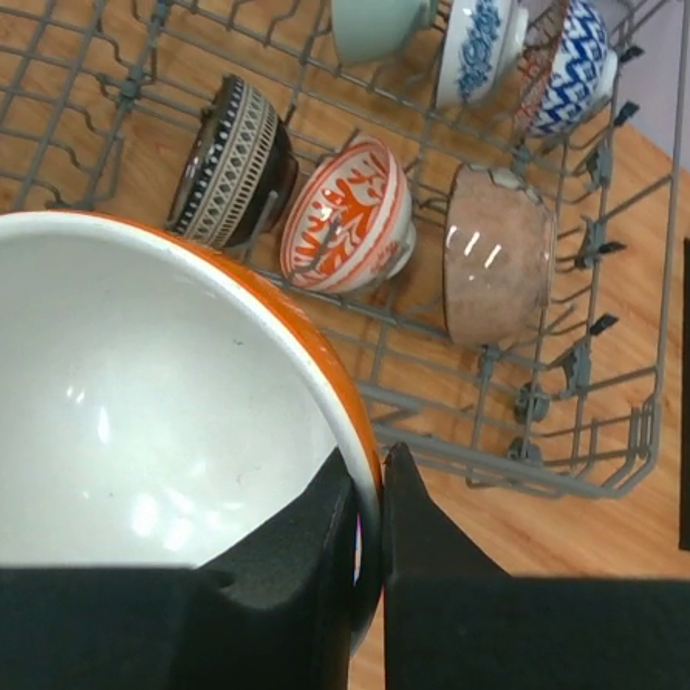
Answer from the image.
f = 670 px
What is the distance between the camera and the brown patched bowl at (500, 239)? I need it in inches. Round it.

16 in

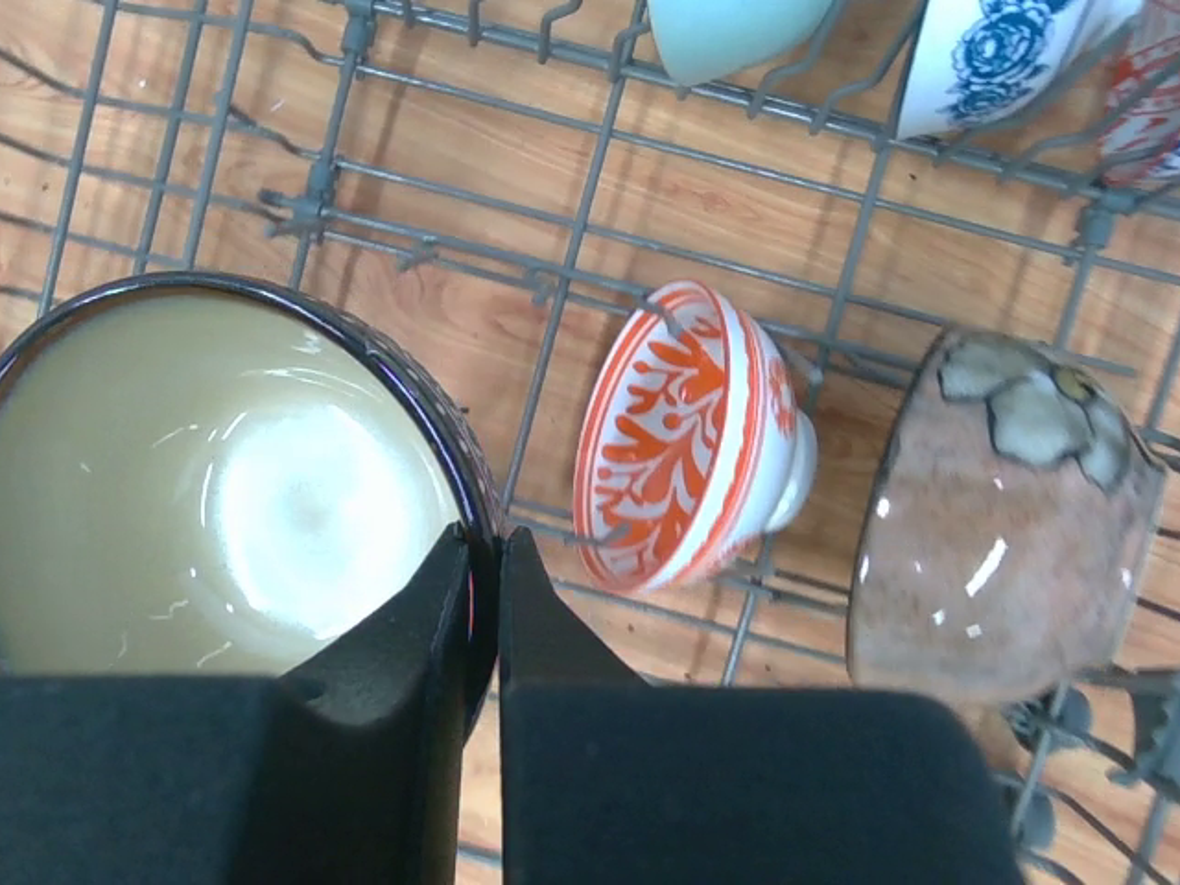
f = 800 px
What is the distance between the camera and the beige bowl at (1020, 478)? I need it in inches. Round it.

8 in

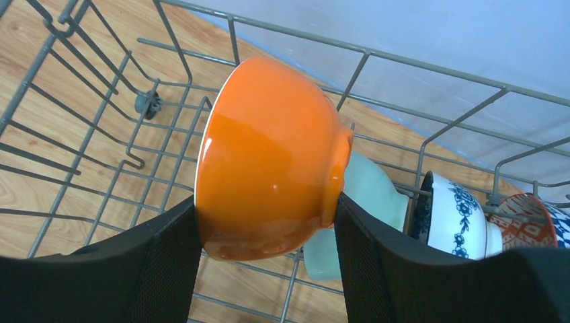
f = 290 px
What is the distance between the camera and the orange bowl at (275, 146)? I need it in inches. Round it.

5 in

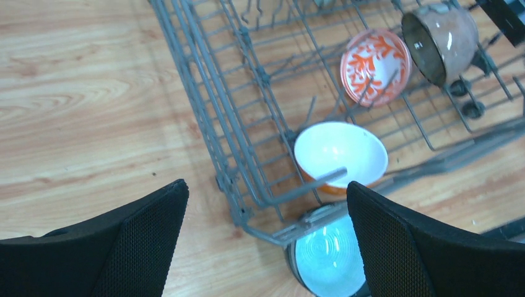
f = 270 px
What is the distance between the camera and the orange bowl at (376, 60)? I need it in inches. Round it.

17 in

